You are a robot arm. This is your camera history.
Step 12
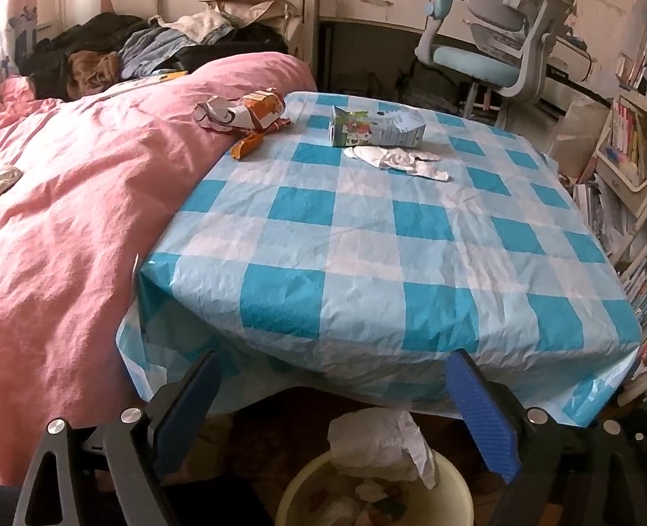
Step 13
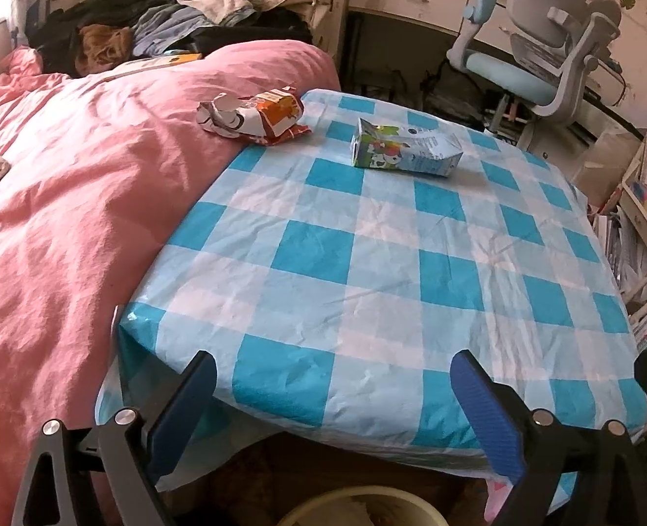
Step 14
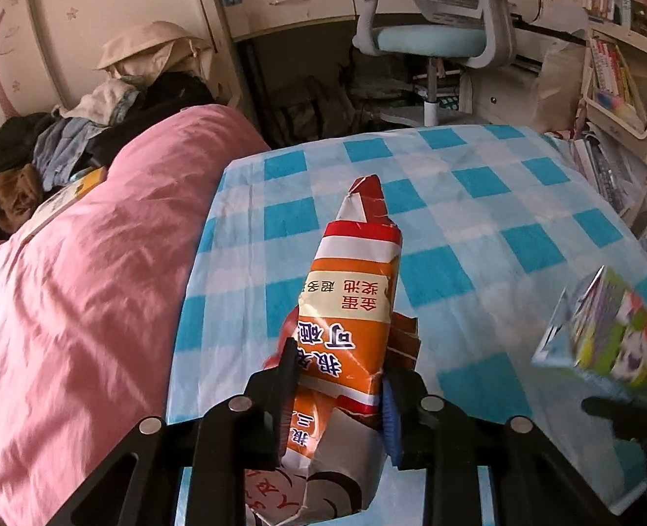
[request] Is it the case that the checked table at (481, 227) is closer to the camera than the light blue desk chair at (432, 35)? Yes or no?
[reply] Yes.
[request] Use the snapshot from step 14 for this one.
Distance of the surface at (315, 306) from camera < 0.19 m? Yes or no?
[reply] Yes.
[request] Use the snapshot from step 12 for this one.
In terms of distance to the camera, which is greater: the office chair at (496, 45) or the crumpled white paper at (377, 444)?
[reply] office chair
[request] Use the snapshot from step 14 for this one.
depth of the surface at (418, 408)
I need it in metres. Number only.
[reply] 0.076
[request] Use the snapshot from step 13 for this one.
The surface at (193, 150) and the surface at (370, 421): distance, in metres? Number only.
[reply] 0.285
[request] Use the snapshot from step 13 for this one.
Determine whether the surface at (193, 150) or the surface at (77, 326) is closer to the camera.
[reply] surface at (77, 326)
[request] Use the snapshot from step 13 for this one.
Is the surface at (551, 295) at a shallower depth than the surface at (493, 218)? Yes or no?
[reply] Yes.
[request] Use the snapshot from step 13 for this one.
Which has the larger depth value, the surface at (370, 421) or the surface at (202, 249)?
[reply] surface at (202, 249)
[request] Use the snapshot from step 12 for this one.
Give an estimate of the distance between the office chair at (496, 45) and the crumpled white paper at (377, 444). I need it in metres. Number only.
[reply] 0.996
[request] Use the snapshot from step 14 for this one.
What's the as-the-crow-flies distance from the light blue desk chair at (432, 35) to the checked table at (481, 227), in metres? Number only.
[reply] 0.578
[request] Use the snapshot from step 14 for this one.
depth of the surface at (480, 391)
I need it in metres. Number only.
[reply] 0.166
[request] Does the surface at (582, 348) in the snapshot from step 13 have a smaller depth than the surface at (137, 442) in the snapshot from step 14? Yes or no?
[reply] No.
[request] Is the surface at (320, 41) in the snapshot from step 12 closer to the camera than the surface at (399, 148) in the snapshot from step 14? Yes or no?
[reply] No.
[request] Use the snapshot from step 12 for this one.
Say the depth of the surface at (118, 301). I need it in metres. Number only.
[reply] 0.182
